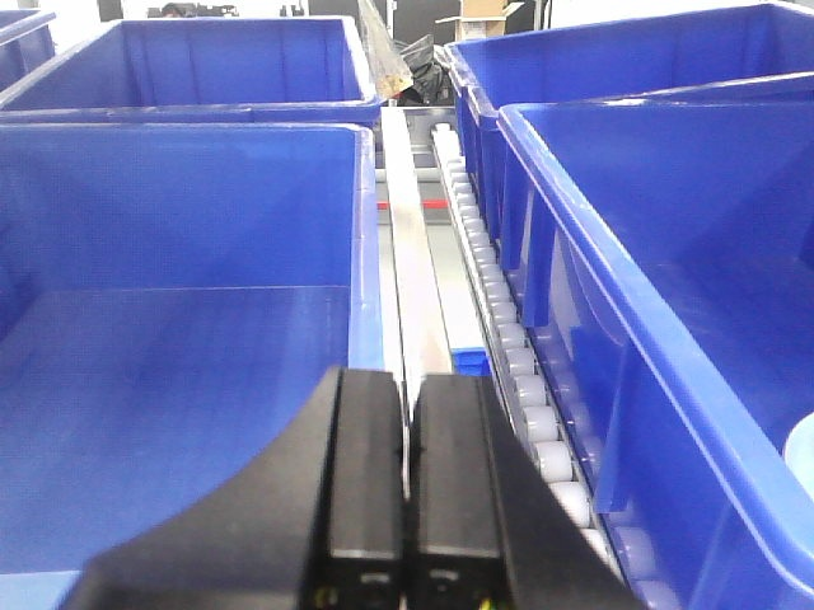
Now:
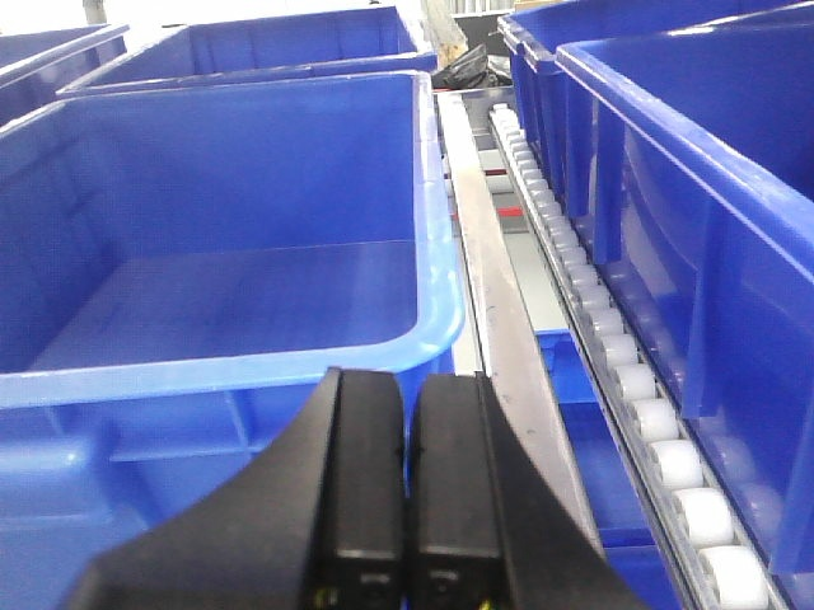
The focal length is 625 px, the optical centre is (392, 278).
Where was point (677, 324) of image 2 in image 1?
[596, 408]
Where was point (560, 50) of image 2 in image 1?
[502, 112]
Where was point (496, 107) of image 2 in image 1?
[439, 127]
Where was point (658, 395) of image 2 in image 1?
[573, 478]
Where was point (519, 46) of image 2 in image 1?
[463, 89]
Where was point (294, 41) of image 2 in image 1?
[235, 46]
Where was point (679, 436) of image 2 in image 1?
[591, 525]
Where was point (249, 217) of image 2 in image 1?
[180, 257]
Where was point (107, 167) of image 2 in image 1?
[26, 200]
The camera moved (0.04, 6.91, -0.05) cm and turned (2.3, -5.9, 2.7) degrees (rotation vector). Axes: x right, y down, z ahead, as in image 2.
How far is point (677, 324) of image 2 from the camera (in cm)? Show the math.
Same point in image 1: (596, 408)
Lens distortion: small
Without the rotation = (596, 408) rotated by (-2.3, 5.9, -2.7) degrees = (679, 429)
Parallax in y = 429 - 324 = 105 px
Pixels from centre = 429 - 278 = 151 px
Depth = (focal length · move down - pixels from centre · move ahead) / parallax = (625 · 6.91 - 151 · (-0.05)) / 105 = (4318.75 - (-7.55)) / 105 = 4326.3 / 105 = 41.2 cm
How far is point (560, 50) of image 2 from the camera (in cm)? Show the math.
Same point in image 1: (502, 112)
Lens distortion: small
Without the rotation = (502, 112) rotated by (-2.3, 5.9, -2.7) degrees = (561, 129)
Parallax in y = 129 - 50 = 79 px
Pixels from centre = 129 - 278 = -149 px
Depth = (focal length · move down - pixels from centre · move ahead) / parallax = (625 · 6.91 - (-149) · (-0.05)) / 79 = (4318.75 - 7.45) / 79 = 4311.3 / 79 = 54.6 cm
